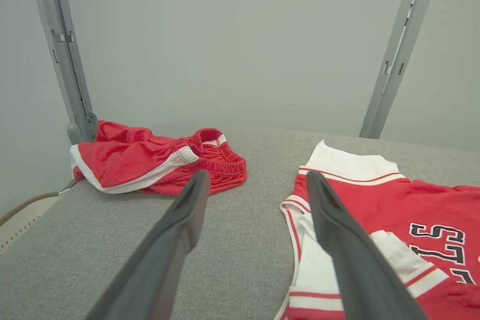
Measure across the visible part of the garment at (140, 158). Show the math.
True size ~ 25.6 cm
Opposite edges: (71, 154), (245, 166)
Apparent size = sqrt((245 - 71)**2 + (166 - 154)**2) = 174 px
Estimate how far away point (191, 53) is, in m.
0.757
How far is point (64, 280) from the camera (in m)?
0.223
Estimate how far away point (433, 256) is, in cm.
25.8
